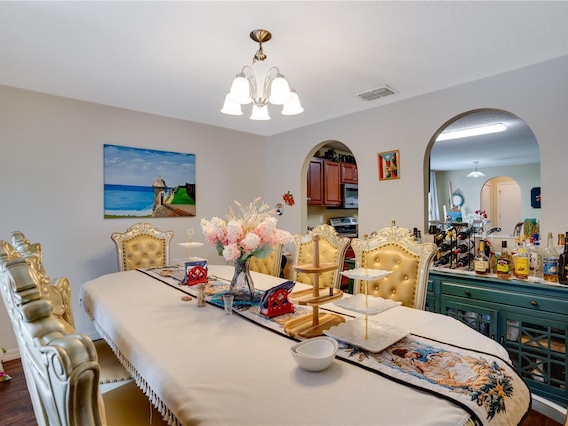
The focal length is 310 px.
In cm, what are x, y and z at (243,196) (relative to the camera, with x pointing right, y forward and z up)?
(-56, 429, 23)

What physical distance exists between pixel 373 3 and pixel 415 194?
1779mm

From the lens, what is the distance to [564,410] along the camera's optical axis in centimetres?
187

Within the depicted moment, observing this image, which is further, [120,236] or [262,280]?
[120,236]

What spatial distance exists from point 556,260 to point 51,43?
3539 mm

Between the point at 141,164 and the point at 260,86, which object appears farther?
the point at 141,164

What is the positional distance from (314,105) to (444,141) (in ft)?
8.97

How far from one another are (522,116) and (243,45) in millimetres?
2119

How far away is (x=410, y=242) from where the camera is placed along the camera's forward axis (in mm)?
1798

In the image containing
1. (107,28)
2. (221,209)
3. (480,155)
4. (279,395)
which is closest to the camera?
(279,395)

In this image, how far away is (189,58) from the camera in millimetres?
2188

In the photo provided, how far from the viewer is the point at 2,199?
2664 mm

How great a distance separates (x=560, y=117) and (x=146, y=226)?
3.45m

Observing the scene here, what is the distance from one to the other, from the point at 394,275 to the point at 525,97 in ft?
5.84

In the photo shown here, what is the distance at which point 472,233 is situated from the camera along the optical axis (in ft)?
8.56

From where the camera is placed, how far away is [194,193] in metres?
3.81

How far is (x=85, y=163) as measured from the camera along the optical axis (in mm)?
3068

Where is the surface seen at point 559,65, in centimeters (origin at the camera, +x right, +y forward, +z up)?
(194, 217, 104)

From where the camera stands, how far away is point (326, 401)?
79cm

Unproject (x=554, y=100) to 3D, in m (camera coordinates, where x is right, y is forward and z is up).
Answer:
(1.92, 2.18, 0.80)

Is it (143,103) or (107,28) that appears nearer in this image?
(107,28)

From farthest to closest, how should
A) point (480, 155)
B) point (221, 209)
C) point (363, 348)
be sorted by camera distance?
point (480, 155) → point (221, 209) → point (363, 348)

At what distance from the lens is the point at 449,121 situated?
2.72m
